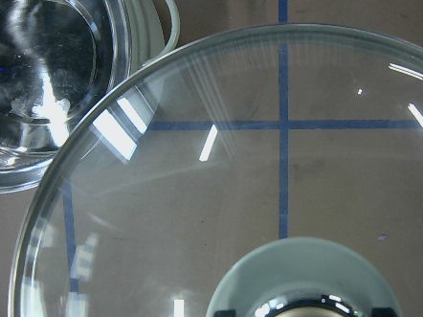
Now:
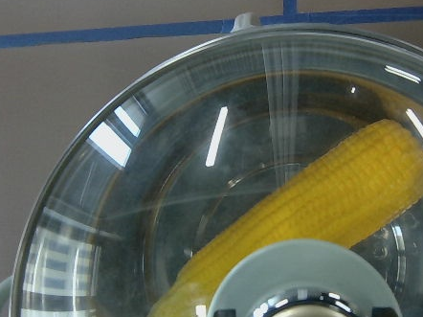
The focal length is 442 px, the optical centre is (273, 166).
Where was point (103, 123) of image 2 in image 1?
moved
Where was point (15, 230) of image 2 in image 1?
out of view
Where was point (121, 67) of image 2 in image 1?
out of view
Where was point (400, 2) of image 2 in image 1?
out of view
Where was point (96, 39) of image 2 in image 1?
out of view
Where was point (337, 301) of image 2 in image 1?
moved
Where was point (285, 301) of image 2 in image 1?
moved
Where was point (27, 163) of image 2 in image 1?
out of view
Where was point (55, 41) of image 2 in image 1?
out of view
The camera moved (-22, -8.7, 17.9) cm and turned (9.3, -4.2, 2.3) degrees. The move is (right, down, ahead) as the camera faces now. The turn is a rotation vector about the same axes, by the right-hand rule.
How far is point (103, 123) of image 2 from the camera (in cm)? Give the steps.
In image 1: it moved, so can't triangulate
Depth by eye ≈ 19.9 cm
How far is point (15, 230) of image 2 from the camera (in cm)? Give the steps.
In image 1: out of view, so can't triangulate
Depth by eye ≈ 33.1 cm
